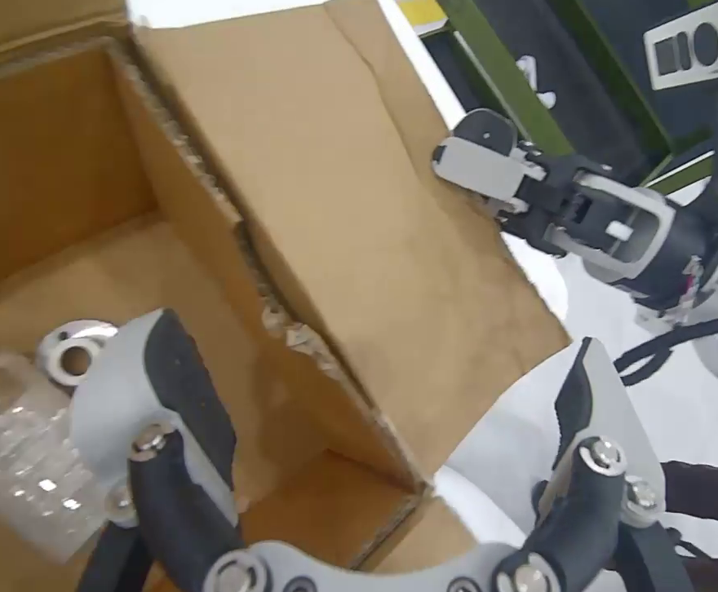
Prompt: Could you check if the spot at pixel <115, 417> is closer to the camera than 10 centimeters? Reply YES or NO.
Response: YES

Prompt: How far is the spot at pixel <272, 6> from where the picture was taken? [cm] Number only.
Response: 39.6

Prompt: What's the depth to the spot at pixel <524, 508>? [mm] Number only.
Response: 1089

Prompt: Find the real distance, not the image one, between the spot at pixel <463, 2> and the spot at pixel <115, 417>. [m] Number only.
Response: 0.919

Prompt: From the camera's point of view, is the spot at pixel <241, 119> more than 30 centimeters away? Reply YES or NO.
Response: NO

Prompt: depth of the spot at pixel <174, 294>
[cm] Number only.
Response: 29.2

